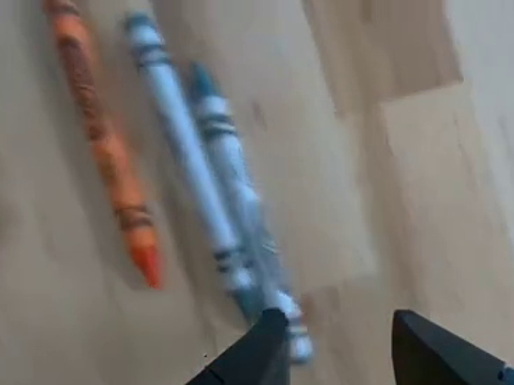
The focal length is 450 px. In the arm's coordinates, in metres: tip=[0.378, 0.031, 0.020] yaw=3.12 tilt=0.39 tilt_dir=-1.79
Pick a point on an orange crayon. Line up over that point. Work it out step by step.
Orange crayon: pixel (104, 137)
Spot straight below the gripper: (331, 313)
Error right in the image ≈ -0.064 m
Error up in the image ≈ 0.050 m
Image right, in the arm's axes = (cos(yaw), sin(yaw)) = (cos(3.12), sin(3.12)) = (-1.000, 0.022)
Image up, in the arm's axes = (-sin(yaw), cos(yaw)) = (-0.022, -1.000)
Move = error right × image right + error up × image up = -0.064 × (-1.000, 0.022) + 0.050 × (-0.022, -1.000) = (0.063, -0.051) m
New position = tip + move = (0.378, 0.031) + (0.063, -0.051) = (0.441, -0.020) m
Distance to move = √(0.063² + (-0.051)²) = 0.081 m
Lined up before the move (within 0.02 m)? 0.081 ≥ 0.02, so no
